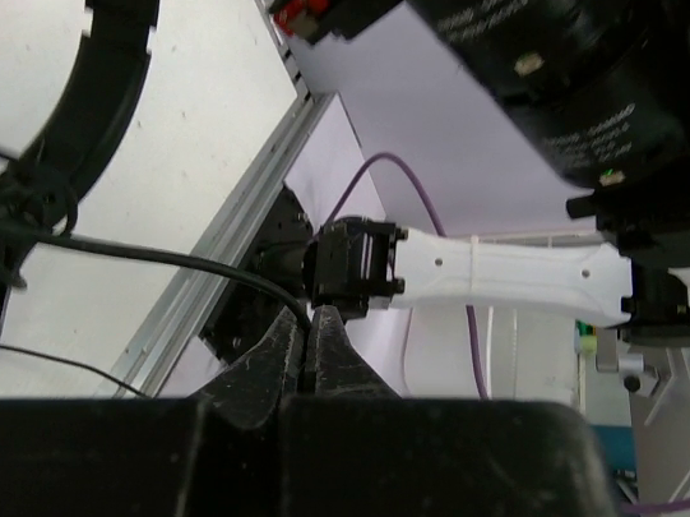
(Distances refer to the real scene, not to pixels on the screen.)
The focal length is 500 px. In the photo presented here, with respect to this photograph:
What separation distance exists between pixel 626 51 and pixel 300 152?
46.6cm

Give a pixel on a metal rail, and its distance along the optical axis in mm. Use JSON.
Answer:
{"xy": [213, 248], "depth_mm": 469}

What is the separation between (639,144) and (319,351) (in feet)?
0.437

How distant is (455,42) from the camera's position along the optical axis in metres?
0.147

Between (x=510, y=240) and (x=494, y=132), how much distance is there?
0.635ft

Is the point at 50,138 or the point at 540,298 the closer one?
the point at 50,138

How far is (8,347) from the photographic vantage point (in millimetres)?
284

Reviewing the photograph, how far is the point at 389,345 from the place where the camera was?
2.665 ft

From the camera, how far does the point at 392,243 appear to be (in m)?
0.429

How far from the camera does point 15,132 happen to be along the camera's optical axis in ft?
0.969

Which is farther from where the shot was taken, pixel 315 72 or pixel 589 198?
pixel 315 72

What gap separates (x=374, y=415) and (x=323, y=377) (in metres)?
0.056

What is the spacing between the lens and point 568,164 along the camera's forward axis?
0.180 m

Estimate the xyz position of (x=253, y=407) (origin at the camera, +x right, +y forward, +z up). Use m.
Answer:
(-0.014, 0.074, -0.022)

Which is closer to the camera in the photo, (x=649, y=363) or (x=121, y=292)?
(x=121, y=292)

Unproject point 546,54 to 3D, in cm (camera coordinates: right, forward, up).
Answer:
(5.7, 14.3, 5.8)

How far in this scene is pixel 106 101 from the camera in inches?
6.33

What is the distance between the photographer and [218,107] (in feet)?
1.523

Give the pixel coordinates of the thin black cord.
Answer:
(175,258)
